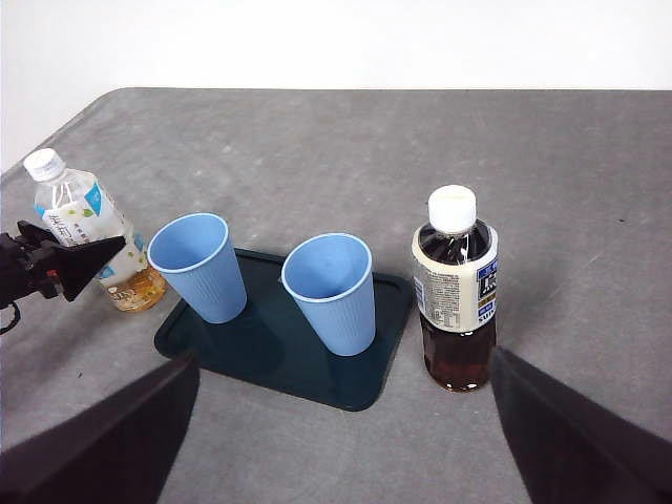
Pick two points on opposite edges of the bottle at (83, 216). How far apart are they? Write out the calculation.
Actual size ≈ 20.6 cm
Endpoints: (34, 152), (151, 306)
Apparent size = √((151 - 34)² + (306 - 152)²) = 193 px
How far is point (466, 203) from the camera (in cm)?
30.5
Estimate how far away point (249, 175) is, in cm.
71.6
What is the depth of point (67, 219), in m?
0.449
